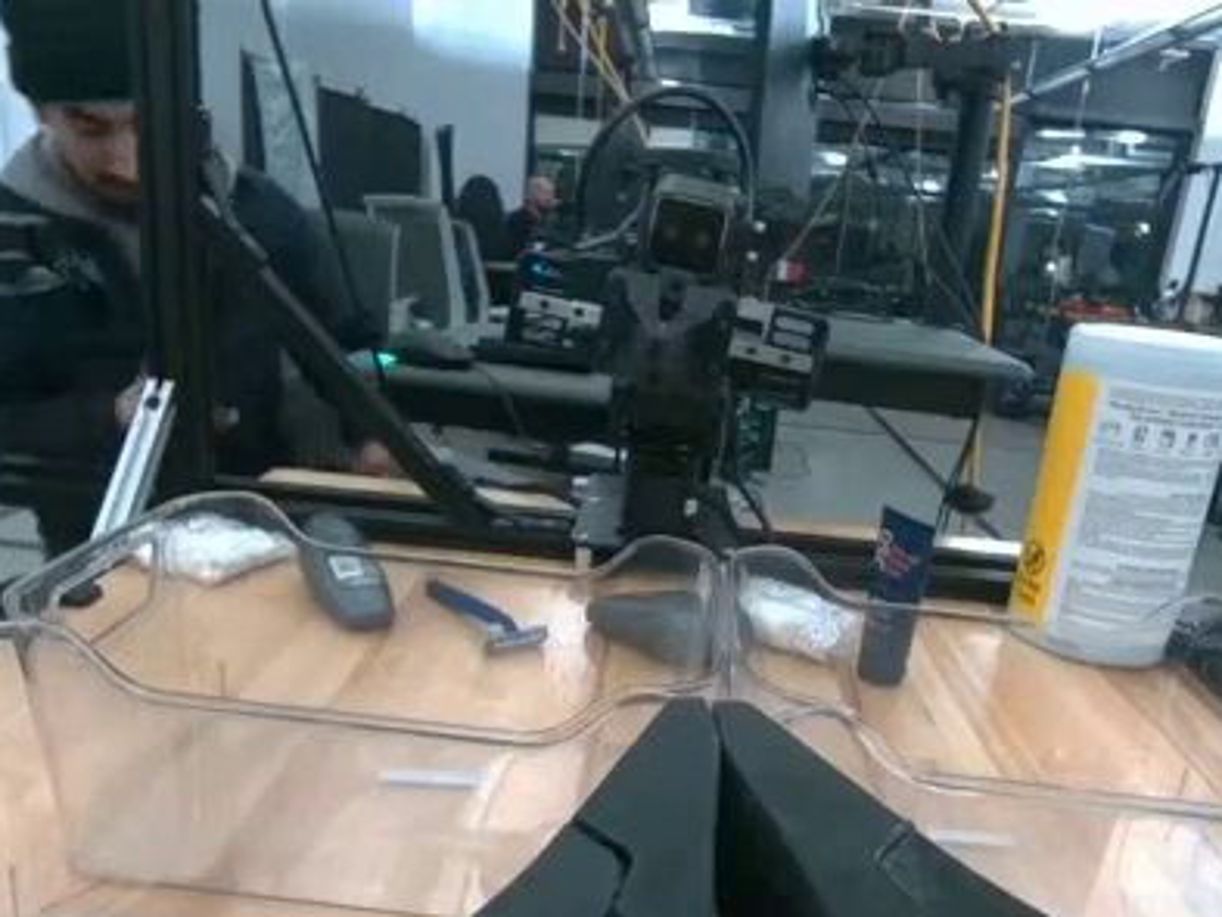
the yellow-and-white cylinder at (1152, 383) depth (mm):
612
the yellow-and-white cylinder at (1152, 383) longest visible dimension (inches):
8.4
